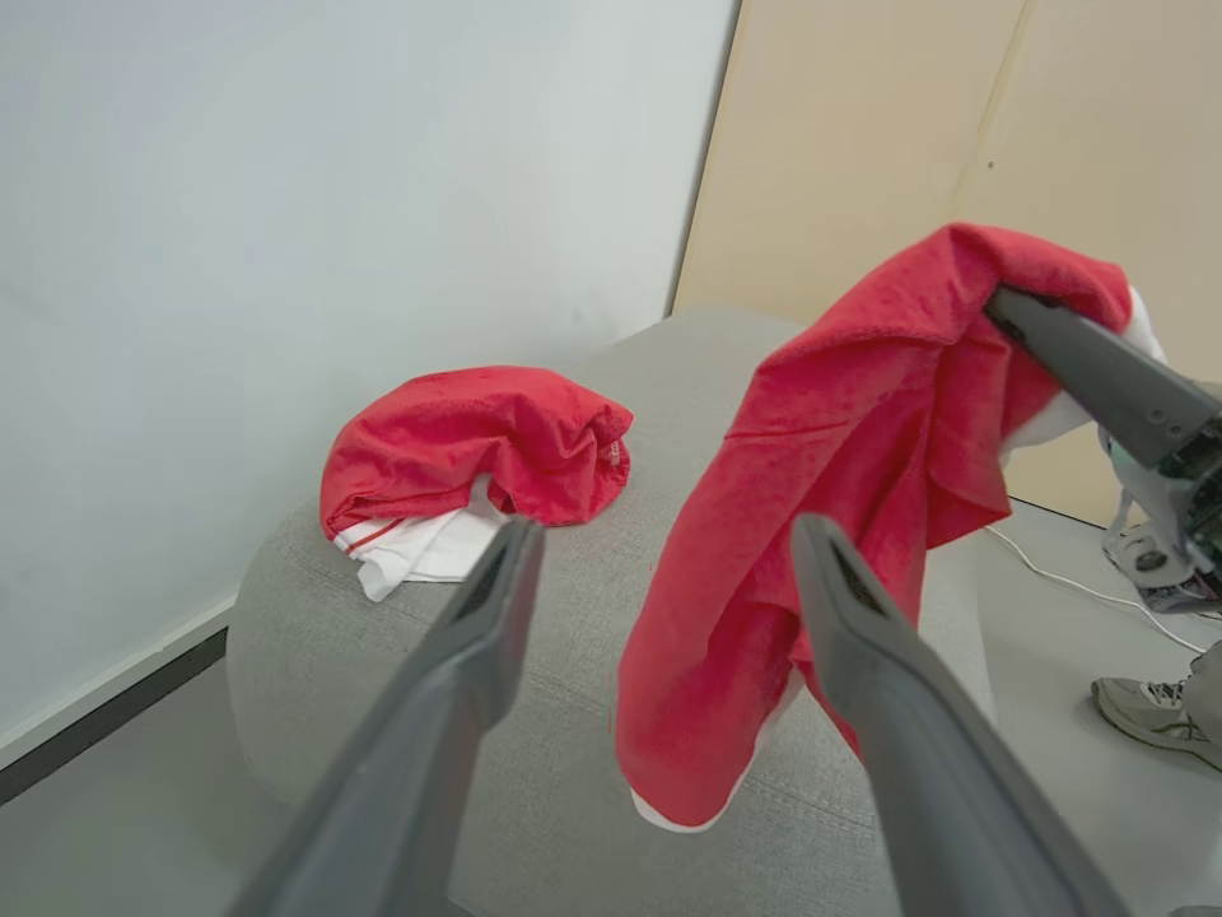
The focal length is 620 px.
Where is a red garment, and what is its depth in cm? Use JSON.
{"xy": [886, 403], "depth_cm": 18.8}
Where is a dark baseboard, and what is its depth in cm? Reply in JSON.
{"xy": [88, 730], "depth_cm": 56.6}
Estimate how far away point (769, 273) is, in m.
1.54
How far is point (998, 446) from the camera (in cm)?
19.1
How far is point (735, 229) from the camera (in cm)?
152.9
